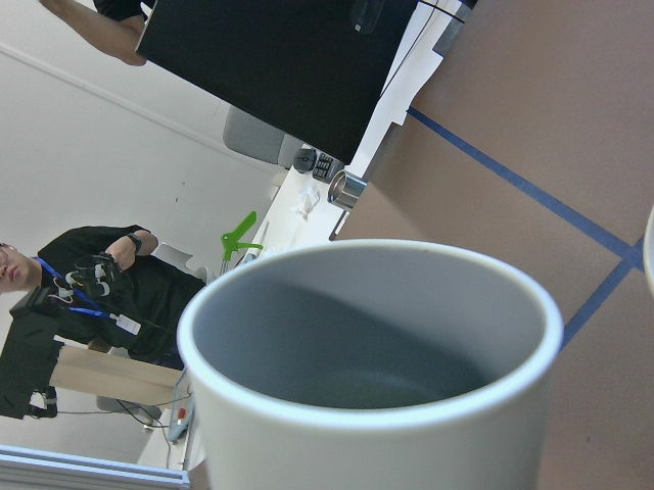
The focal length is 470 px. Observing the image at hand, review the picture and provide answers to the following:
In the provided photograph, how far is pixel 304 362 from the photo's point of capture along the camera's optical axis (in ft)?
0.492

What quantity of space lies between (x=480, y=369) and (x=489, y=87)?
45.2 cm

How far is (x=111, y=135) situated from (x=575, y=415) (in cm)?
246.5

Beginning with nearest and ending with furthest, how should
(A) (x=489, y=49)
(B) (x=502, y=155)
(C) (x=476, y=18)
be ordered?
(B) (x=502, y=155) < (A) (x=489, y=49) < (C) (x=476, y=18)

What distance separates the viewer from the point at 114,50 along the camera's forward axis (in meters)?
1.098

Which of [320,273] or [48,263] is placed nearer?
[320,273]

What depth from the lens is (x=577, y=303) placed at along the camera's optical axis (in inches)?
13.35

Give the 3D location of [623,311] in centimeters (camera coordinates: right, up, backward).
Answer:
(19.3, -4.5, -30.8)

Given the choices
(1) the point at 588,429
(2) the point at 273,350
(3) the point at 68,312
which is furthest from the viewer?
(3) the point at 68,312

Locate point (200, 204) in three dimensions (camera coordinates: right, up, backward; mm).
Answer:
(-701, 213, -2597)

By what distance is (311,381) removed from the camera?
0.499 feet

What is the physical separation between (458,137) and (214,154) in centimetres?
213.5

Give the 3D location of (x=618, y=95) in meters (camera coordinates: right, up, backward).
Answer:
(0.227, 0.116, -0.369)

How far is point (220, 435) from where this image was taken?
97 millimetres

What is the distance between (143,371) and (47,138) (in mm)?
1386

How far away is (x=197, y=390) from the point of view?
10.2 cm

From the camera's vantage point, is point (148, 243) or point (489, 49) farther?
point (148, 243)

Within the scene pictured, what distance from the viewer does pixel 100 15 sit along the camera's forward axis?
3.435ft

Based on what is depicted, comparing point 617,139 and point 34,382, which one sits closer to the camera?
point 617,139

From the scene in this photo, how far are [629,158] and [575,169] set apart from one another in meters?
0.043

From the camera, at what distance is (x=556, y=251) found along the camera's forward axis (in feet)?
1.212

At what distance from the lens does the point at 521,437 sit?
95 mm

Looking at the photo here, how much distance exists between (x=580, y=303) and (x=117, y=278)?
158.8 centimetres
